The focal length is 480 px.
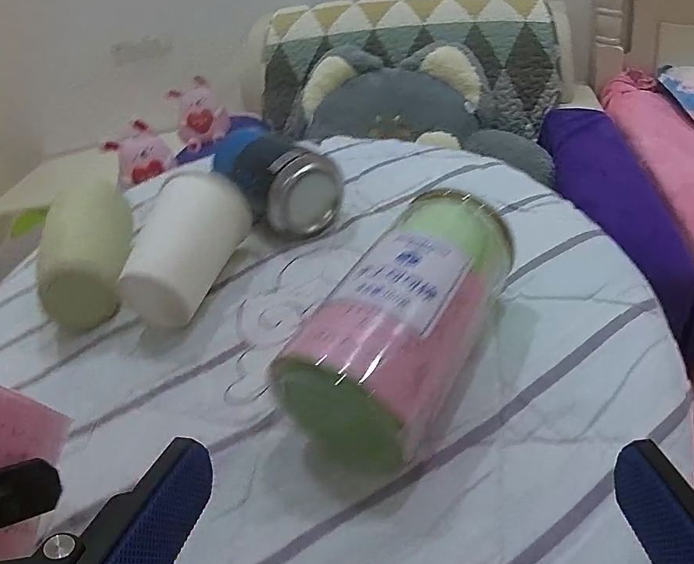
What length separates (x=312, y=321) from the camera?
0.184 meters

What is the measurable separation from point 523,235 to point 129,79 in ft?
4.781

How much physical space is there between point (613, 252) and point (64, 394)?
367 mm

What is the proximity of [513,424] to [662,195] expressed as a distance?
627 mm

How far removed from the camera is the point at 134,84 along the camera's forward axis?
1345 mm

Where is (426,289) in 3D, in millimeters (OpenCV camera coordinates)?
(32, 3, 190)

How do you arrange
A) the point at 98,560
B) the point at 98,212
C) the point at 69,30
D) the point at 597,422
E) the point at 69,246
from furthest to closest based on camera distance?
the point at 69,30 → the point at 98,212 → the point at 69,246 → the point at 597,422 → the point at 98,560

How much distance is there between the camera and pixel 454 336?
19.1 centimetres

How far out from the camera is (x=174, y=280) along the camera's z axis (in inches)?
10.54

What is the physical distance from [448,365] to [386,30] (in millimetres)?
954

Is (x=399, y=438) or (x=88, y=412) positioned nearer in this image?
(x=399, y=438)

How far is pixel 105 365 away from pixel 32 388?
0.062 meters

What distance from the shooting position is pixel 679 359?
21.6 cm

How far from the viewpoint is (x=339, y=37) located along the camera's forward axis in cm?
97.0

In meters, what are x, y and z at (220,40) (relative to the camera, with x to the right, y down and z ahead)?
(-0.370, -0.672, 1.201)

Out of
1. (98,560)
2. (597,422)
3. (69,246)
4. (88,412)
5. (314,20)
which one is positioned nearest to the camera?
(98,560)

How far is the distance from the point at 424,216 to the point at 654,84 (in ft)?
3.465

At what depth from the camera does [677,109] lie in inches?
32.42

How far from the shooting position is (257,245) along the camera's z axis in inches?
13.71

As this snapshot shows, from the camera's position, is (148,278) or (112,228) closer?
(148,278)

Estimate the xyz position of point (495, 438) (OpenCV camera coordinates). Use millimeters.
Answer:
(63, 67, 193)

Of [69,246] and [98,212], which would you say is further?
[98,212]

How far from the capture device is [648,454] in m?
0.085
